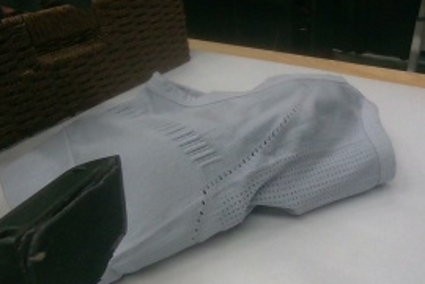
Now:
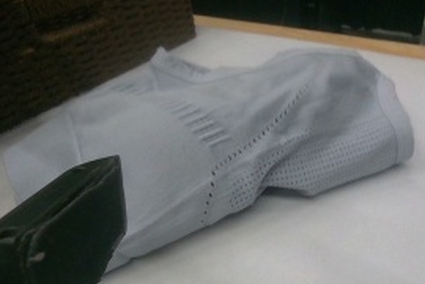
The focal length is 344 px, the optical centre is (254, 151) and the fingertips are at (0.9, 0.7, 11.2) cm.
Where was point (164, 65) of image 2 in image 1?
[159, 89]
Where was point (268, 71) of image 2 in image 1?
[258, 96]
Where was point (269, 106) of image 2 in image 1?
[259, 129]
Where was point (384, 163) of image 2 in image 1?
[368, 183]
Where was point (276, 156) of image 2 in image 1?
[264, 177]
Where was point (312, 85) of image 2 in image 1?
[299, 109]
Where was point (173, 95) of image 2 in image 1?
[168, 117]
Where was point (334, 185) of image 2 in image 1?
[320, 204]
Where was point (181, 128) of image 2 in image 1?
[174, 149]
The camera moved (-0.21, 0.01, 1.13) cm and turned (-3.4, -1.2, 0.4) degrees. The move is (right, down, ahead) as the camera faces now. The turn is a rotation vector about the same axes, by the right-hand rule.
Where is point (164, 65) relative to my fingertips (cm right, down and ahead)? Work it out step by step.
Match in image 1: (159, 89)
Lens distortion: small
Without the rotation = (159, 89) rotated by (3.4, 1.2, -0.4) degrees = (165, 69)
Parallax in y = 69 − 65 = 4 px, too small to triangulate
Depth by eye ≈ 26.0 cm
Right of the camera = (x − centre x) × depth ÷ focal length = (164 − 254) × 26.0 ÷ 344 = -6.8 cm
Down from the camera = (y − centre y) × depth ÷ focal length = (65 − 151) × 26.0 ÷ 344 = -6.5 cm
Offset = (right, down, depth) − fingertips = (-6.8, -6.5, 26.0) − (0.9, 0.7, 11.2) = (-7.7, -7.2, 14.8) cm
Would the fingertips close on that exact spot? no
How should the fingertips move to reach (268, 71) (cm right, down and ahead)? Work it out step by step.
Match in image 1: (258, 96)
Lens distortion: small
Without the rotation = (258, 96) rotated by (3.4, 1.2, -0.4) degrees = (265, 75)
Parallax in y = 75 − 71 = 4 px, too small to triangulate
Depth by eye ≈ 24.7 cm
Right of the camera = (x − centre x) × depth ÷ focal length = (268 − 254) × 24.7 ÷ 344 = 1.0 cm
Down from the camera = (y − centre y) × depth ÷ focal length = (71 − 151) × 24.7 ÷ 344 = -5.7 cm
Offset = (right, down, depth) − fingertips = (1.0, -5.7, 24.7) − (0.9, 0.7, 11.2) = (0.1, -6.4, 13.5) cm
Would the fingertips close on that exact spot? no
